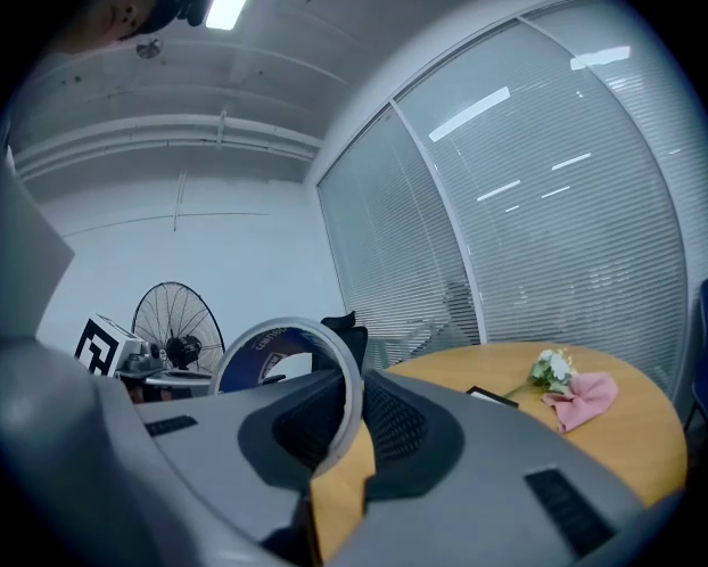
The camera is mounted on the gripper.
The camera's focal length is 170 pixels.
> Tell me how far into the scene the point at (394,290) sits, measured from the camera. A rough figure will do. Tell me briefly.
About 1112 mm from the camera.
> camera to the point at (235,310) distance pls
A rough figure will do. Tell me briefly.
Looks like 1179 mm.
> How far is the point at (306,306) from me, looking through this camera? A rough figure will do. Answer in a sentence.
I'd say 1510 mm.
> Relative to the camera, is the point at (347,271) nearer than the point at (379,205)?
No.
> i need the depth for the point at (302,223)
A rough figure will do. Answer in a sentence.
I'd estimate 1691 mm.
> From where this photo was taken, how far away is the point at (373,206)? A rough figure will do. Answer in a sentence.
I'd say 1144 mm.
